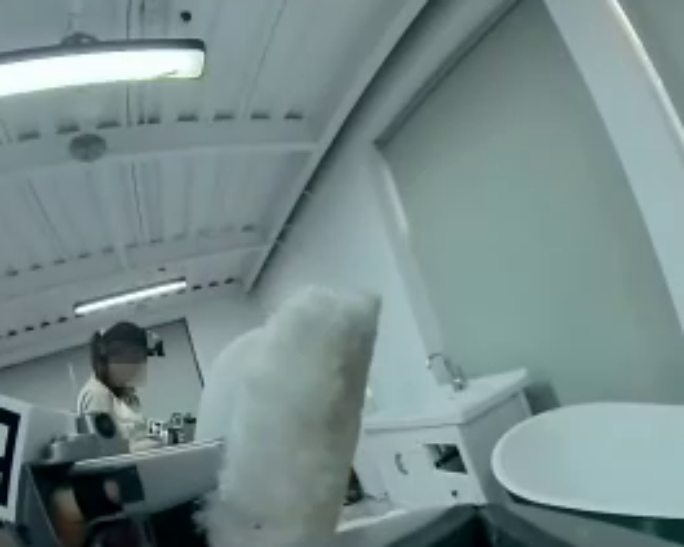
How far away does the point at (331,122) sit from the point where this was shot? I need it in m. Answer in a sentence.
Along the camera's viewing axis, the point at (331,122) is 2.525 meters out.

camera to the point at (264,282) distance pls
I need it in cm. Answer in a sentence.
The point at (264,282) has a depth from the camera of 504.3 centimeters.

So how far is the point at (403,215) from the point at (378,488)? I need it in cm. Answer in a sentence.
From the point at (403,215) to the point at (378,488) it is 198.4 centimeters.

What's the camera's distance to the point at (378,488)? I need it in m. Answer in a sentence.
The camera is separated from the point at (378,488) by 2.710 meters.

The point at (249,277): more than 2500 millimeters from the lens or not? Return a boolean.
True

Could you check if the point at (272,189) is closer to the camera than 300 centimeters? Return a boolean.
False

